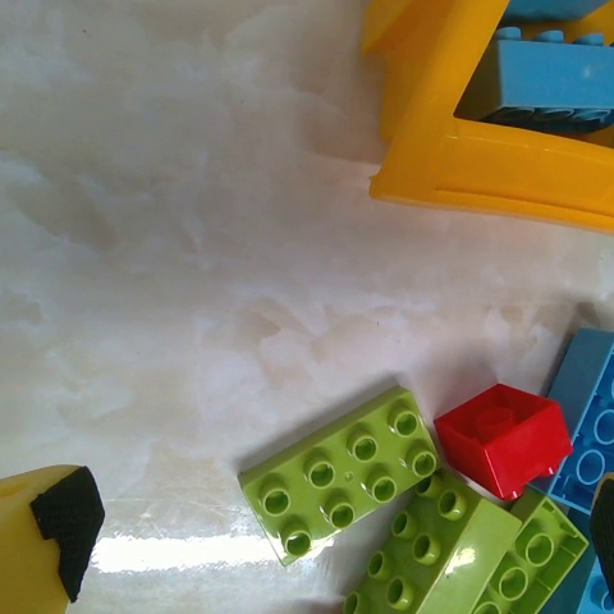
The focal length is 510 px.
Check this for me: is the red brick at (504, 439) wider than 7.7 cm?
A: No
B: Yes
A

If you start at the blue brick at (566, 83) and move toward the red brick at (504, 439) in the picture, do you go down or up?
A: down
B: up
A

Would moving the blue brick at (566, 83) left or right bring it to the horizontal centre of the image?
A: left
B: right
A

